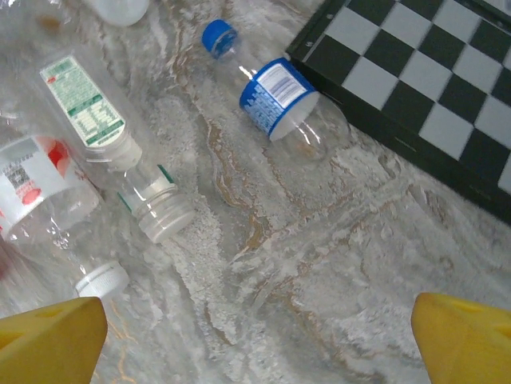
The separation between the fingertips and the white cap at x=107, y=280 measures 156 mm.
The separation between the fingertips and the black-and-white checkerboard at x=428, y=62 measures 299 mm.
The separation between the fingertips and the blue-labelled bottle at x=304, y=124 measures 188 mm.
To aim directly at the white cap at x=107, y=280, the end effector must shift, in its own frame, down.
